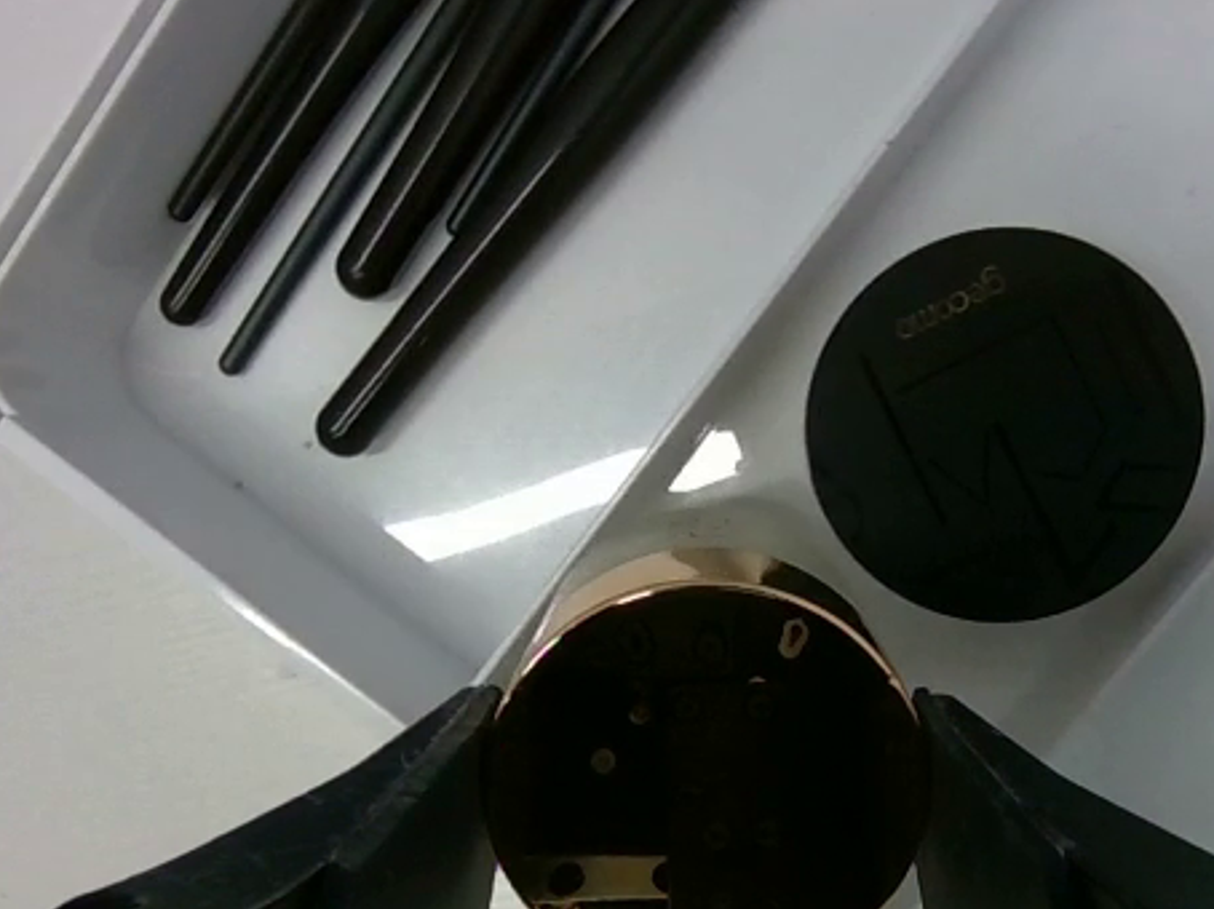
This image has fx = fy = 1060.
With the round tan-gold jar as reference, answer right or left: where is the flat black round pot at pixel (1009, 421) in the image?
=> right
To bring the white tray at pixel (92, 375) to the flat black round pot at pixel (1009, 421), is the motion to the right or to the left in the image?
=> right
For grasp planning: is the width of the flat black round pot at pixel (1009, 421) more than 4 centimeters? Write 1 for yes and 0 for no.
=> 1
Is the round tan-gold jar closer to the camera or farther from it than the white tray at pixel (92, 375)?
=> closer
